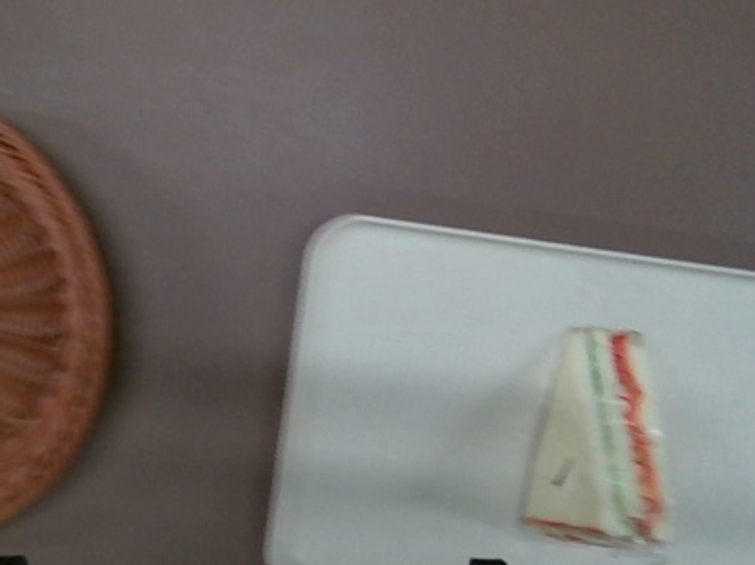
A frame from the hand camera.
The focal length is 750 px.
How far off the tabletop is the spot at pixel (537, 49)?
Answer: Around 0 mm.
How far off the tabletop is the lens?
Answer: Around 493 mm.
